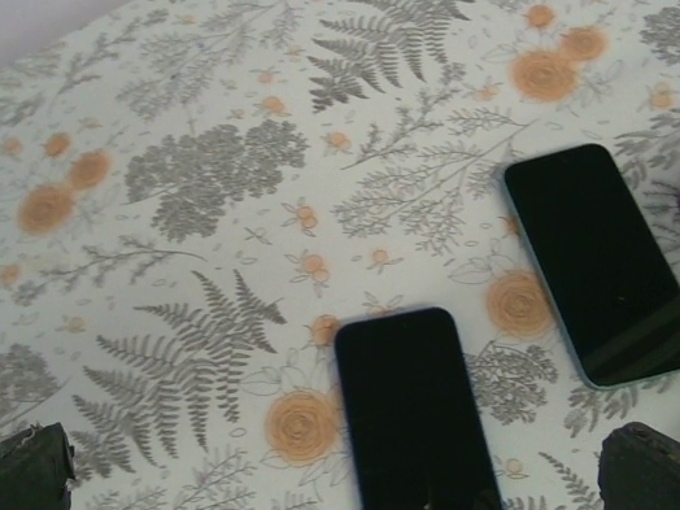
Is the distance from the camera to the spot at pixel [164, 495] smaller than the distance from the camera to the spot at pixel [121, 157]?
yes
Measure the spot at pixel [571, 205] to the spot at pixel [22, 441], straight line. Use centimetres. Use a full sentence.
In the real scene, the spot at pixel [571, 205] and the spot at pixel [22, 441] are separated by 33cm, point to point.
Need to know if the spot at pixel [22, 441] is further from the camera than the spot at pixel [315, 292].
no
I'm wondering how far the spot at pixel [315, 292] is from the spot at pixel [277, 399]. Use centimetres. Use a full sentence.
As the crow flies, the spot at pixel [277, 399] to the spot at pixel [315, 292] is 7cm.
In this image, is the spot at pixel [571, 205] over 16cm away from the camera?
yes
Estimate depth: the spot at pixel [593, 86]. Use centimetres. Use a full sentence.
By my estimate, the spot at pixel [593, 86] is 39cm from the camera.
Find the distance between the spot at pixel [277, 399] and the camera. Use centimetres. Tell me briefly.
The depth at the spot at pixel [277, 399] is 32cm.
